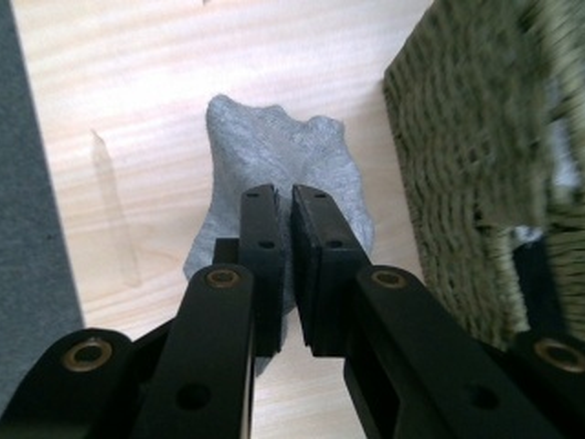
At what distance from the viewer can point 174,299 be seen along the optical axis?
215 millimetres

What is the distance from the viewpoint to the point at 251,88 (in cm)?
22.2

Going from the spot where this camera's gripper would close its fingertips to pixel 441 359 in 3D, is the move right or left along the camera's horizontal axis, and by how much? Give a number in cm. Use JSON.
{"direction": "right", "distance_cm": 2.2}

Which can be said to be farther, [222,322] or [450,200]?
[450,200]

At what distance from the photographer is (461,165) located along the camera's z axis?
0.165 meters

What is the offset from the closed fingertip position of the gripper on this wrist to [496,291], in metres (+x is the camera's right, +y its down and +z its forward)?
(0.080, 0.026, 0.050)

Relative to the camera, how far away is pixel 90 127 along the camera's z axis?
0.215 meters

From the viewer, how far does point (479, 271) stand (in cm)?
17.0

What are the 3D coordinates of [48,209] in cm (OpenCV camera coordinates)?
(-53.8, -2.2, 82.6)

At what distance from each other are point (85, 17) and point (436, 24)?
0.188m

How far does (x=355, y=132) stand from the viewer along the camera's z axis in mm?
225

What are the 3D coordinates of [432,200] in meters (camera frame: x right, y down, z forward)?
(0.066, -0.009, 0.196)

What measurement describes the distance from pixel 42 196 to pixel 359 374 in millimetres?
938

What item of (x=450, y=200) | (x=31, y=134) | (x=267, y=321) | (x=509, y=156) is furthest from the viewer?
(x=31, y=134)

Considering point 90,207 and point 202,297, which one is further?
point 90,207

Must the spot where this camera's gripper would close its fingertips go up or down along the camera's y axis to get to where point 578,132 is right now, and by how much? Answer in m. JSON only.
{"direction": "up", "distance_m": 0.024}

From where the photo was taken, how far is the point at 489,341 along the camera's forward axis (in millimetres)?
176

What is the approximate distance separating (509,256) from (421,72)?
0.086 m

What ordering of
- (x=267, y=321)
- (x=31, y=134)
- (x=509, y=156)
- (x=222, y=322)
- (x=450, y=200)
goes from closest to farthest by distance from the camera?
(x=222, y=322), (x=267, y=321), (x=509, y=156), (x=450, y=200), (x=31, y=134)

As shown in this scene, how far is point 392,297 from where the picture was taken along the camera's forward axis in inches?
2.88

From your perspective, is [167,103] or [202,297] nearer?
[202,297]

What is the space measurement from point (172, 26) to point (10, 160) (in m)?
0.820

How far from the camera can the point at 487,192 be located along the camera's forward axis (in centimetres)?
15.1

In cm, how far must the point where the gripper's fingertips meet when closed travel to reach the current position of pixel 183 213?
12.1

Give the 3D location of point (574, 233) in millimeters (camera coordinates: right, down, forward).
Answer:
(76, 4, 114)

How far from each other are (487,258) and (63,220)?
0.694 ft

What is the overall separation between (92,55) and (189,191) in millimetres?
96
